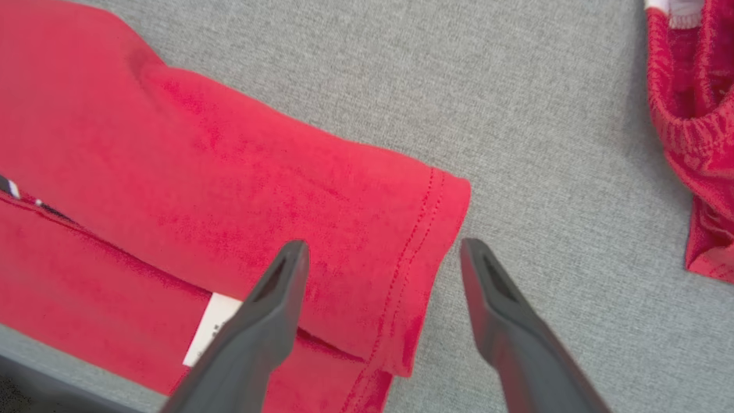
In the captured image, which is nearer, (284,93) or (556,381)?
(556,381)

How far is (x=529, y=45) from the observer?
0.18 metres

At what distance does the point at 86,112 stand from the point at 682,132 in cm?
23.2

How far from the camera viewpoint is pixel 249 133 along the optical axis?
149 millimetres

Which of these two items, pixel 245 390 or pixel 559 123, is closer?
pixel 245 390

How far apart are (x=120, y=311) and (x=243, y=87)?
0.363ft

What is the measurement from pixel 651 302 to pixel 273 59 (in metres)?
0.21

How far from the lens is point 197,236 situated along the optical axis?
0.15 metres

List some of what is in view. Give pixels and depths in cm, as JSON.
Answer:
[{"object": "garment", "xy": [180, 174], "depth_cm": 14.7}]

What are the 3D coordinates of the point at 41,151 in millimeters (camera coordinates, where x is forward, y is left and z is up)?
(148, 128, 22)

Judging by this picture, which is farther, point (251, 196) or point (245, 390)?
point (251, 196)

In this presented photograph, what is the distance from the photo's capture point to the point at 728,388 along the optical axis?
0.18m

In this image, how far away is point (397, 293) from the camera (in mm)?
151

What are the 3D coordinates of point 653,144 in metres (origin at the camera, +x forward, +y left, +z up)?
(0.185, -0.139, 0.030)

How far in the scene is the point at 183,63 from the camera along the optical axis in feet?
0.58

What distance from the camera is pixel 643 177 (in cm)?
18.4

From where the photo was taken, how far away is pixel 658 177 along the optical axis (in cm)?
18.4

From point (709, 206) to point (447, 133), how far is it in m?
0.13
